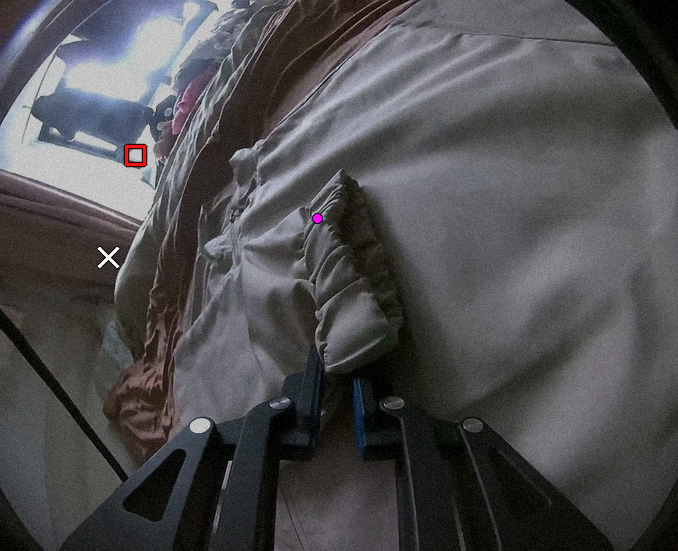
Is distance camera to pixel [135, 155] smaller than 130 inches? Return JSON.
{"estimate": true}
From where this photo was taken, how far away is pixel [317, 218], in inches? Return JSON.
{"estimate_in": 5.2}
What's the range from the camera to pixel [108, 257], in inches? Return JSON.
{"estimate_in": 40.6}
